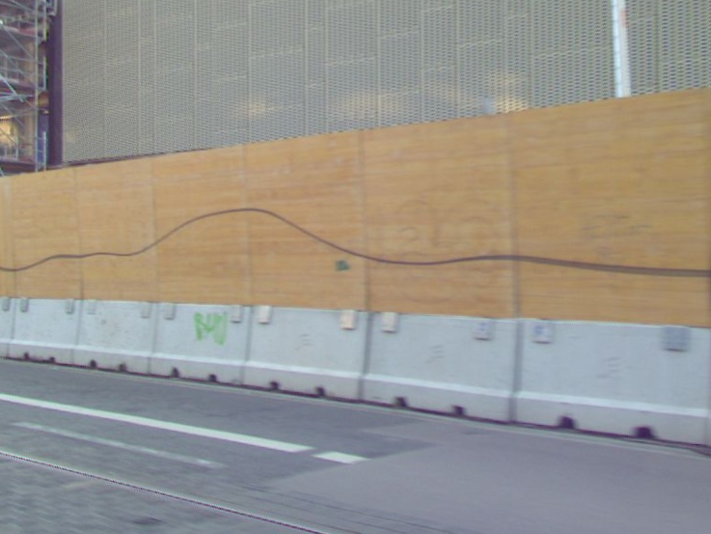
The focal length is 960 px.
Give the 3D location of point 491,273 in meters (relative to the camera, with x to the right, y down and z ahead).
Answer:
(1.38, 0.06, 9.71)

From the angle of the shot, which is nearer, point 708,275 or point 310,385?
point 708,275

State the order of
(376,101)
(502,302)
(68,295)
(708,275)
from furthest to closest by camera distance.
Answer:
(376,101), (68,295), (502,302), (708,275)

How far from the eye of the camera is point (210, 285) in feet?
41.9

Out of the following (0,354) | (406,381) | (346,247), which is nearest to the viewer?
(406,381)

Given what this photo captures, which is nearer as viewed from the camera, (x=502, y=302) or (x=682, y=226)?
(x=682, y=226)

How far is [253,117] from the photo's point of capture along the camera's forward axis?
33160 mm

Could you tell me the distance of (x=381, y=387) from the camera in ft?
34.6

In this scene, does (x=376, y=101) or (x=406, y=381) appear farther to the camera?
(x=376, y=101)

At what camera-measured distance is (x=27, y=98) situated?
3938cm

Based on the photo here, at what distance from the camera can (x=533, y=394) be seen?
9.32 m

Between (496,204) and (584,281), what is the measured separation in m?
1.21

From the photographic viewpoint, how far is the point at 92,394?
39.0 ft

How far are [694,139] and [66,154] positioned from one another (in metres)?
33.7

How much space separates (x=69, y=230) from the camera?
15.1 m

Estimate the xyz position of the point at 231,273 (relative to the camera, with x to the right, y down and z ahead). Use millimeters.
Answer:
(-1603, 82, 12474)

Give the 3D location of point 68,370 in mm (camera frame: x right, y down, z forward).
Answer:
(-4383, 1534, 14840)

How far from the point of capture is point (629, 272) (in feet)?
28.5

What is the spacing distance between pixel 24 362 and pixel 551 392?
9.86 meters

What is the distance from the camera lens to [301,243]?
1154cm

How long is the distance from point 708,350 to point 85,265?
979cm

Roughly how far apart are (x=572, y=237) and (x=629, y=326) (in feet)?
3.18

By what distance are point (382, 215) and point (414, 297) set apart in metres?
0.96
